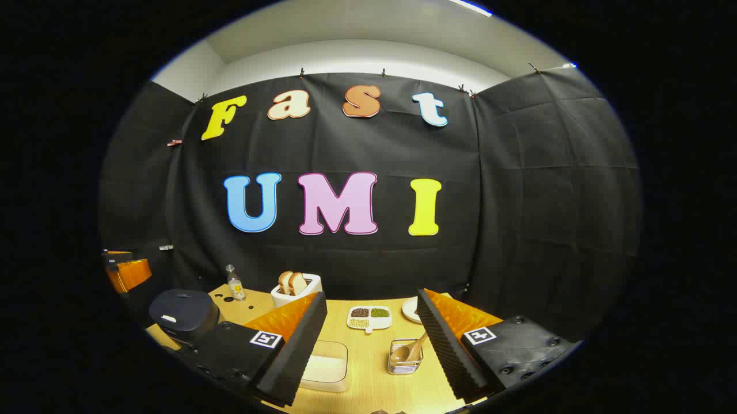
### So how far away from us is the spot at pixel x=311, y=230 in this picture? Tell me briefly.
The camera is 80.3 centimetres from the spot at pixel x=311, y=230.

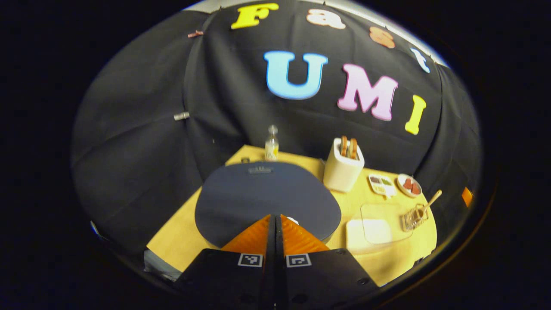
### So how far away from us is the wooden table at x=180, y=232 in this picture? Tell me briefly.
The camera is 28.0 centimetres from the wooden table at x=180, y=232.

